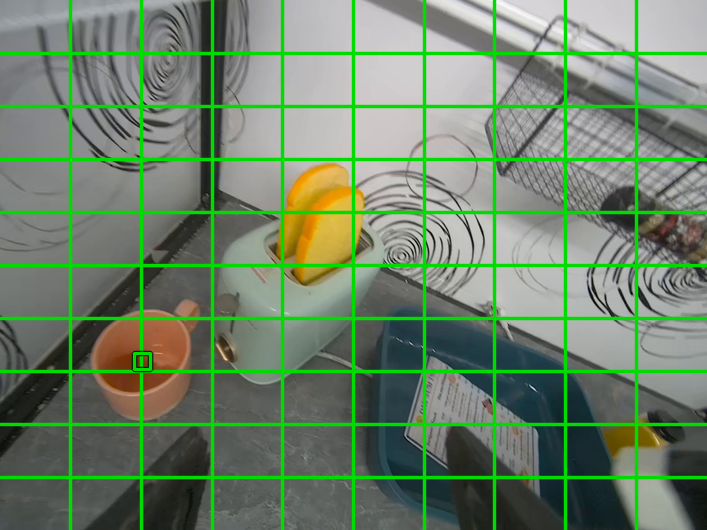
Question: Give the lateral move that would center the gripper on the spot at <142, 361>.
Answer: Probably 22.2 centimeters to the left.

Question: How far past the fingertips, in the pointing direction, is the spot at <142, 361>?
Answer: Estimated 21.9 centimeters.

